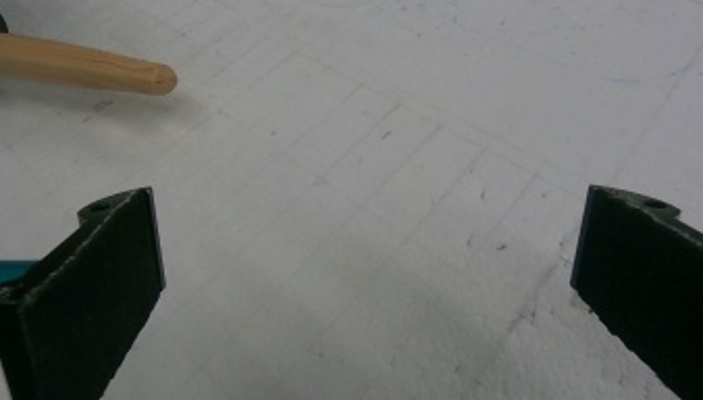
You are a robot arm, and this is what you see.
In this image, the depth of the spot at (119, 386) is roughly 12.0 cm.
Of the spot at (267, 298) and the spot at (188, 53), the one sitting further away is the spot at (188, 53).
From the viewpoint of this photo, the spot at (285, 286) is 13.7 cm away.
In the real scene, the spot at (119, 386) and the spot at (375, 78) are separated by 14.3 cm, point to point.
Measured in 3D, the distance from the spot at (400, 176) to the spot at (267, 298) is 6.2 cm.
The estimated depth of the spot at (254, 319) from the camera is 13.2 cm.
The estimated depth of the spot at (375, 78) from the camera is 18.8 cm.
